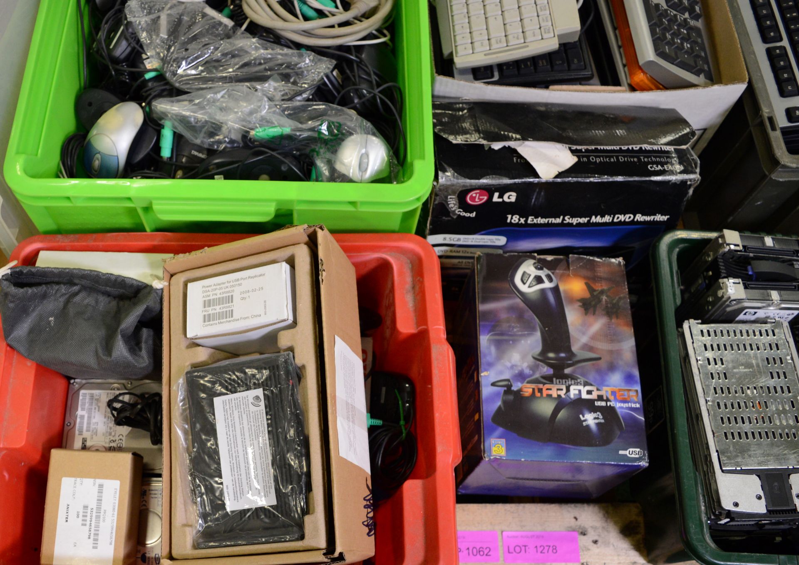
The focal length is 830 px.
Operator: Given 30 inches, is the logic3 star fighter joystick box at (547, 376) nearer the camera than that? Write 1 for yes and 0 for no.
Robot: 0
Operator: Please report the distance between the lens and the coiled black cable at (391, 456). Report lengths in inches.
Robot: about 35.6 inches
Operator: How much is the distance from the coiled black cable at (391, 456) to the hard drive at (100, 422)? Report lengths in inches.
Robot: about 12.6 inches
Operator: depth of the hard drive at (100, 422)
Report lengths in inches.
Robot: about 35.8 inches
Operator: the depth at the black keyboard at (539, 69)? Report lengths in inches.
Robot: about 39.1 inches
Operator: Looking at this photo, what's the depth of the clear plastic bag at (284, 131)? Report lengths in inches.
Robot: about 36.4 inches
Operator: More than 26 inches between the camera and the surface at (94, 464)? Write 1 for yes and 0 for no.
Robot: 1
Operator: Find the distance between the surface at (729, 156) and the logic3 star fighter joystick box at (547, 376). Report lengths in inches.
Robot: about 14.9 inches
